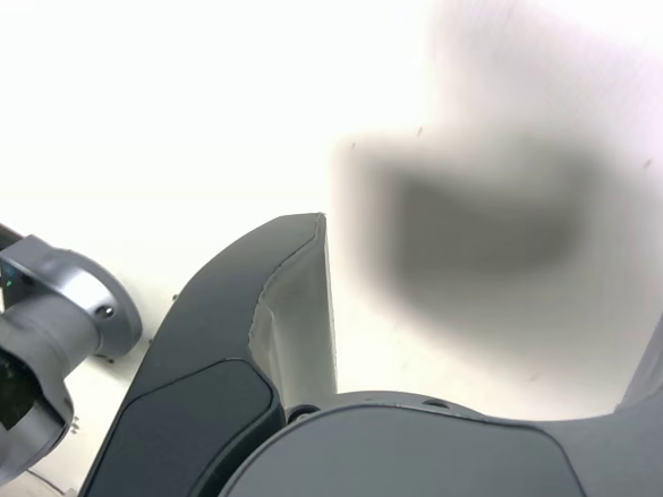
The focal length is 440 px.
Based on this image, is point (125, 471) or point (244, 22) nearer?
point (125, 471)

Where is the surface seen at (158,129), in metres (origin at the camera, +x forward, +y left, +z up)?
(0.253, 0.100, 0.068)

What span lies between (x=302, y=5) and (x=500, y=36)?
0.279ft

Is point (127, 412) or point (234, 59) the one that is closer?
point (127, 412)

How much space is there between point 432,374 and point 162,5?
0.843ft

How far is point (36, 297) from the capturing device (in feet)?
1.05

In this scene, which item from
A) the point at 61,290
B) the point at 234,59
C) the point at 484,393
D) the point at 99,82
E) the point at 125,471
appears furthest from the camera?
the point at 61,290

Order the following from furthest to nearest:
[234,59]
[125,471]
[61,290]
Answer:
[61,290]
[234,59]
[125,471]

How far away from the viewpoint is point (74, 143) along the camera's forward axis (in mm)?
279

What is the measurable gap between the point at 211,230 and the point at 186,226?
0.02 meters

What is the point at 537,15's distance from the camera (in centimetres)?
17.2

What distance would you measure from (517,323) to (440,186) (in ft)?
0.30

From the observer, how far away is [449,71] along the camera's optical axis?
19.1cm

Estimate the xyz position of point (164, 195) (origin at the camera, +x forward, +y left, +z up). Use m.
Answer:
(0.276, 0.105, 0.033)

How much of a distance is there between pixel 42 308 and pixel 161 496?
0.32 meters

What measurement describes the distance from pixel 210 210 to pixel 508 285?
0.18 meters

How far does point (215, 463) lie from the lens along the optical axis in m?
0.06

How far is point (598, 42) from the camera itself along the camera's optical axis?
0.558 ft

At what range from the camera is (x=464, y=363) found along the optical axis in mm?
270

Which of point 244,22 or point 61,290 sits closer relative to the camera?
point 244,22

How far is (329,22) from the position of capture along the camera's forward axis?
196 mm

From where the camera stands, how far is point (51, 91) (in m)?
0.26

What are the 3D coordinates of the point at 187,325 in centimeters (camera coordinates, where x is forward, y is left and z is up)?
(8.2, 2.7, -1.4)
